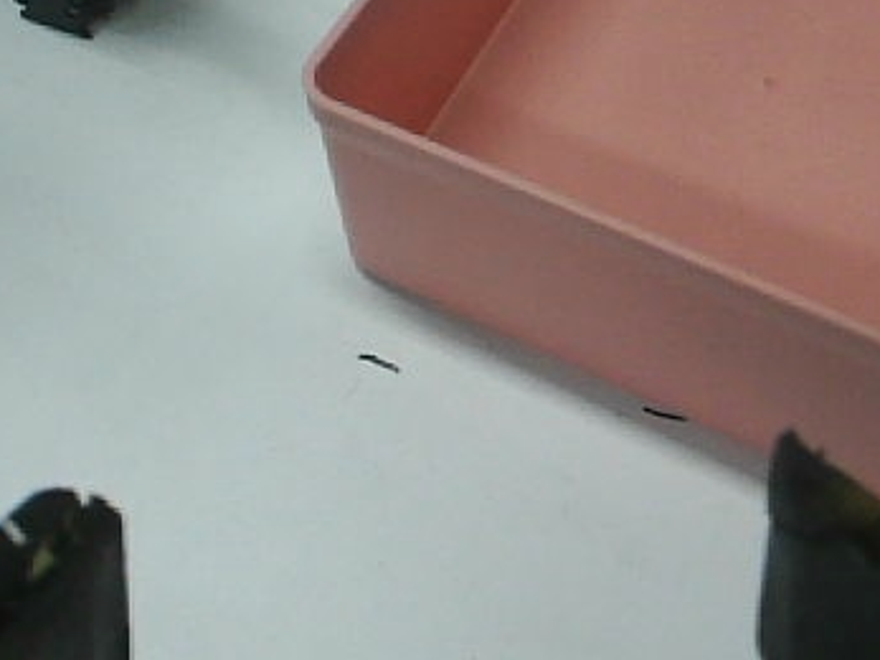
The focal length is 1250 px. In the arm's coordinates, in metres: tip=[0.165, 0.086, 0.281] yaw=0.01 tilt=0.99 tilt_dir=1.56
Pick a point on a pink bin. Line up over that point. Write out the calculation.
Pink bin: pixel (764, 90)
Spot straight below the gripper: below the image
Gap right in the image ≈ 0.139 m
Gap up in the image ≈ 0.292 m
Image right, in the arm's axes = (cos(yaw), sin(yaw)) = (cos(0.01), sin(0.01)) = (1.000, 0.010)
Image up, in the arm's axes = (-sin(yaw), cos(yaw)) = (-0.010, 1.000)
Move = gap right × image right + gap up × image up = 0.139 × (1.000, 0.010) + 0.292 × (-0.010, 1.000) = (0.136, 0.293) m
Target = tip + move = (0.165, 0.086) + (0.136, 0.293) = (0.301, 0.379) m
Length of the move = √(0.136² + 0.293²) = 0.323 m
Lined up before the move (within 0.02 m)? 0.323 ≥ 0.02, so no
